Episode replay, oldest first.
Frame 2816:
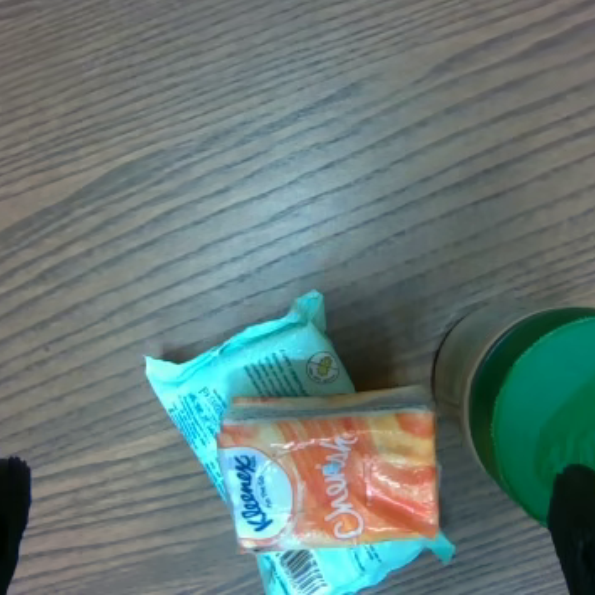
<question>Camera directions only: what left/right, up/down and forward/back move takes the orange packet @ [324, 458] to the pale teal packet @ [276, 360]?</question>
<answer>17 mm to the left, 31 mm up and 21 mm forward.</answer>
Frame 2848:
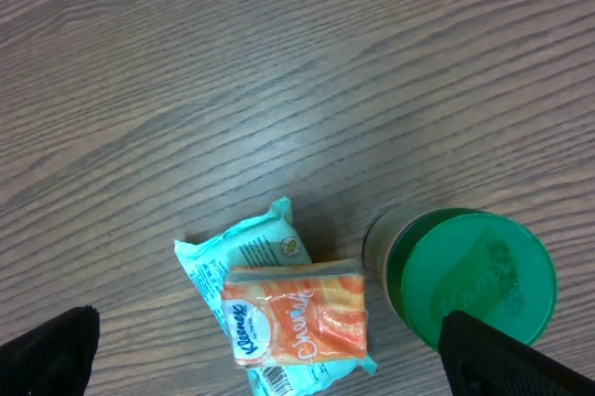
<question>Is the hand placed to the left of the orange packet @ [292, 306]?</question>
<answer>Yes.</answer>
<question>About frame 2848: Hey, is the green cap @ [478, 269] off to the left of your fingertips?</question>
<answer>No.</answer>
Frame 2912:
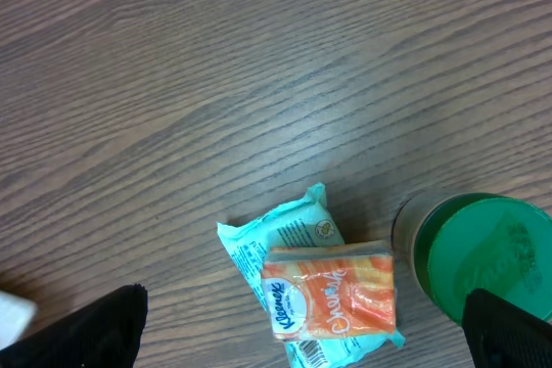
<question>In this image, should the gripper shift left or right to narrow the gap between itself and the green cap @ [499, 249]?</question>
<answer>Right.</answer>
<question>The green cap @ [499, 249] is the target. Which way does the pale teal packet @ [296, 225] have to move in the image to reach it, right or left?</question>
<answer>Right.</answer>
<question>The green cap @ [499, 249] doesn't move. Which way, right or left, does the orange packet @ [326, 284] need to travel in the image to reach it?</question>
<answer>Right.</answer>
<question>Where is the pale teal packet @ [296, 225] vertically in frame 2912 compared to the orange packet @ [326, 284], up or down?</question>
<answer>Up.</answer>
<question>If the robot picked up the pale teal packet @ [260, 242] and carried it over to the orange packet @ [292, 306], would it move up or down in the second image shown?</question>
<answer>Down.</answer>
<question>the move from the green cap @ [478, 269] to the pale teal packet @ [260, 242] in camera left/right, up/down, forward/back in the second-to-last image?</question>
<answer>95 mm to the left, 4 mm up and 56 mm forward.</answer>
